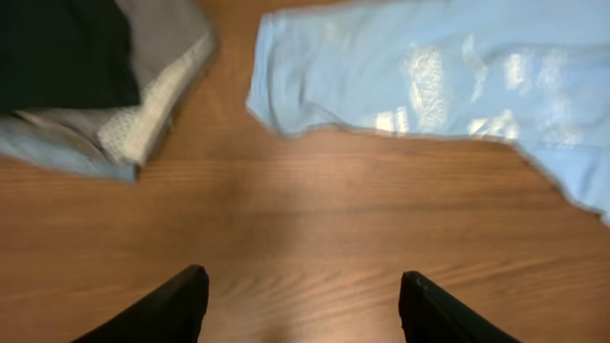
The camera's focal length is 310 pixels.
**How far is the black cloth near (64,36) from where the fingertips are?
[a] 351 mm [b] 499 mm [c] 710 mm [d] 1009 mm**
[a]

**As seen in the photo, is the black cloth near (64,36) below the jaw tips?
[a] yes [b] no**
[b]

